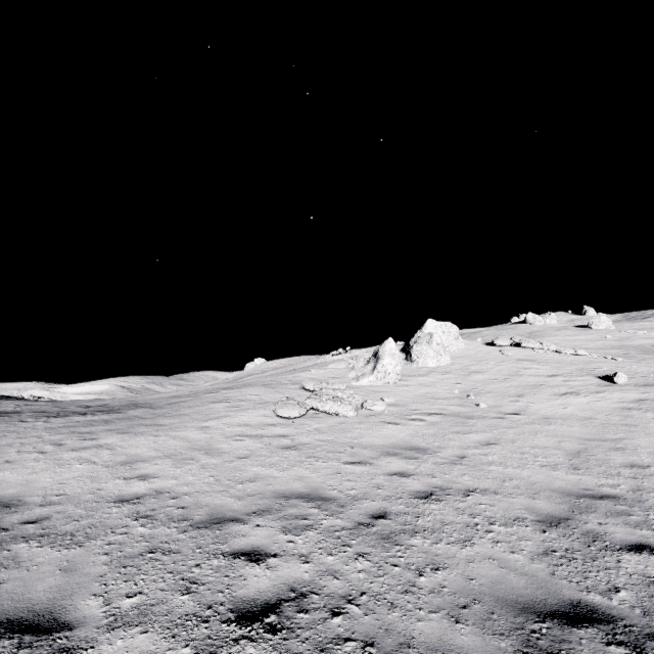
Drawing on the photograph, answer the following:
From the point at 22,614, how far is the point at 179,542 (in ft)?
5.73

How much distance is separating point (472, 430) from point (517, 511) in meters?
5.02

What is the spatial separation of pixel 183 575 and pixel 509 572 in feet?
14.1

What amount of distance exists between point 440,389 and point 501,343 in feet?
32.0

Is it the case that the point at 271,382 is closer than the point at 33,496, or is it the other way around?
the point at 33,496

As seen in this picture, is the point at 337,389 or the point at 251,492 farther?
the point at 337,389

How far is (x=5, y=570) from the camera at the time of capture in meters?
4.23

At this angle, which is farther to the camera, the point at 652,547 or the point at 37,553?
the point at 652,547

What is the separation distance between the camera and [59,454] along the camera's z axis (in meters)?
8.80

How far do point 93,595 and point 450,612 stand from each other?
4105 millimetres

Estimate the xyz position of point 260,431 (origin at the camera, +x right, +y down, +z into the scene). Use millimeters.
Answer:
(-2223, 3478, 10859)

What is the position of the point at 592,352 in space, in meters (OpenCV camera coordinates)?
(22.79, 2.15, 28.11)

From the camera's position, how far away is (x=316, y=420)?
1196 cm

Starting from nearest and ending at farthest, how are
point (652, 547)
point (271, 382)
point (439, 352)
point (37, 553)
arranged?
point (37, 553) → point (652, 547) → point (271, 382) → point (439, 352)

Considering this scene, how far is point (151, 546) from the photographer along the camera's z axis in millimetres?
4789

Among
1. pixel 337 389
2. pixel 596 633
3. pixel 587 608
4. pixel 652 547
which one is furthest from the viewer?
pixel 337 389

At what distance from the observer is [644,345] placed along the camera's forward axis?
33.5m

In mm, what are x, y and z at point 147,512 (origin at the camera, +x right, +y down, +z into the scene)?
(-3201, 3310, 5836)

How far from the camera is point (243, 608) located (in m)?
3.68

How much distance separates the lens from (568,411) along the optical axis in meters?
12.7

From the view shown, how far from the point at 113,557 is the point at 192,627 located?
1902mm

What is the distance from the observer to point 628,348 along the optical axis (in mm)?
31125

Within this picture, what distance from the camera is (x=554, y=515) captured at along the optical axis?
235 inches
